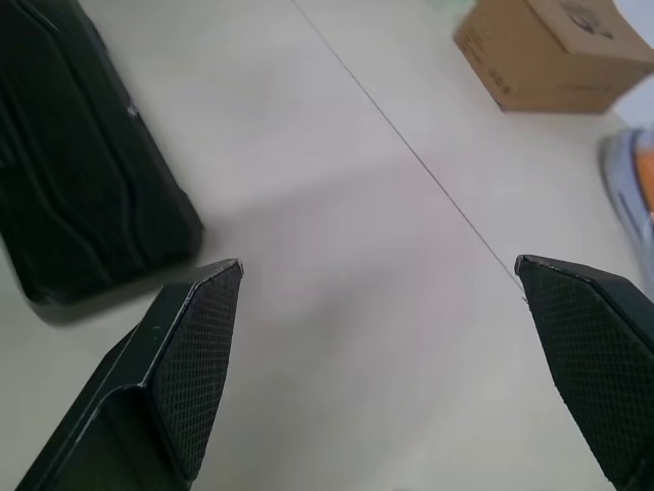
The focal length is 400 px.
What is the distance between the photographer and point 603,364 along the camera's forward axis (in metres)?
0.068

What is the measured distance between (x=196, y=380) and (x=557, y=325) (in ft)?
0.237

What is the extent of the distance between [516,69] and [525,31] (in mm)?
36

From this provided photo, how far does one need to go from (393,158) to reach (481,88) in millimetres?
209

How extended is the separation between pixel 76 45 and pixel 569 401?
295mm

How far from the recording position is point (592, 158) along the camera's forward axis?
19.37 inches

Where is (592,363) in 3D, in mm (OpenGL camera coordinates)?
(48, -21, -71)

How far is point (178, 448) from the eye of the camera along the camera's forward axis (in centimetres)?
6.3

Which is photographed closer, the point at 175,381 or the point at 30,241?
the point at 175,381

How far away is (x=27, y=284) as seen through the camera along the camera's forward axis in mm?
178

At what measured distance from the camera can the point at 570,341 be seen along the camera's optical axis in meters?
0.079

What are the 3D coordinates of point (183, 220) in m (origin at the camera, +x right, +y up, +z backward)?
(-0.075, 0.013, -0.216)

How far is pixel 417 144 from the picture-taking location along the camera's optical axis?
361mm

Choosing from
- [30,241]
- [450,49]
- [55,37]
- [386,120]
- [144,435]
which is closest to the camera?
[144,435]

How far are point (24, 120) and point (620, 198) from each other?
512 mm

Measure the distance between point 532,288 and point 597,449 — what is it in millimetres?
35

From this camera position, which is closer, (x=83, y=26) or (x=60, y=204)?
(x=60, y=204)

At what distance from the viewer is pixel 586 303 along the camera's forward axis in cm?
7.3

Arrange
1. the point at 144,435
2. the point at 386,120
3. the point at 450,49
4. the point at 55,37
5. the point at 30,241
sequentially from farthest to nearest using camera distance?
the point at 450,49
the point at 386,120
the point at 55,37
the point at 30,241
the point at 144,435

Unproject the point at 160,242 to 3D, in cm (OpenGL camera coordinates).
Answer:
(-8.3, 0.1, -20.7)

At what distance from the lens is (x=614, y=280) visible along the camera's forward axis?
0.073 meters

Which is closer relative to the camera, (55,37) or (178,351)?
(178,351)

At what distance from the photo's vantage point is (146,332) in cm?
6.4
